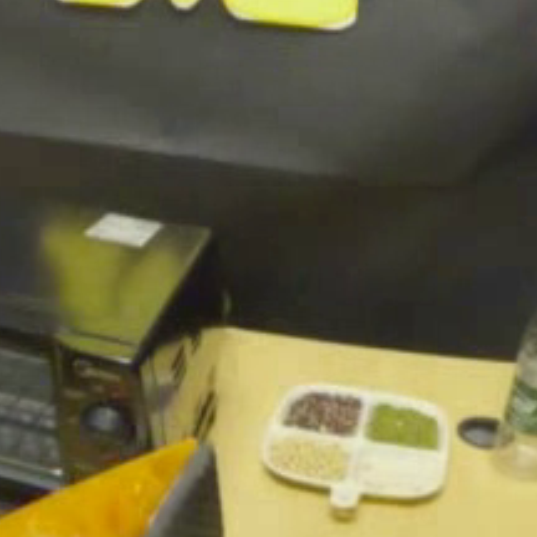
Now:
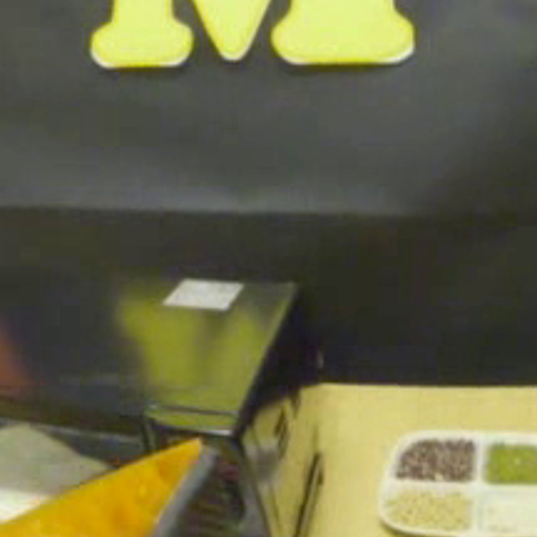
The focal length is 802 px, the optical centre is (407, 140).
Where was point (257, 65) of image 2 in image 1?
[204, 16]
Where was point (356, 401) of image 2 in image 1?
[255, 347]
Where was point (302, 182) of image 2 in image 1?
[229, 135]
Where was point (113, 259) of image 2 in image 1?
[41, 186]
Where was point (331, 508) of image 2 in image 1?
[214, 446]
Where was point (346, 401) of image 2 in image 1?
[245, 346]
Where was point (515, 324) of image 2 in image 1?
[413, 293]
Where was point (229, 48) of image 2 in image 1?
out of view
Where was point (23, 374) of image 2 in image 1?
out of view
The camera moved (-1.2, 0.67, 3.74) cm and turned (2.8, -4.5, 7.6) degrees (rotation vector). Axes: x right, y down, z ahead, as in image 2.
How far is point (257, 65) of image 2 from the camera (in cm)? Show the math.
In image 1: (204, 16)
Lens distortion: too large to triangulate
Estimated depth ≈ 80.9 cm
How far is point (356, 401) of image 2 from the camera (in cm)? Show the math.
In image 1: (255, 347)
Lens distortion: too large to triangulate
Estimated depth ≈ 73.5 cm
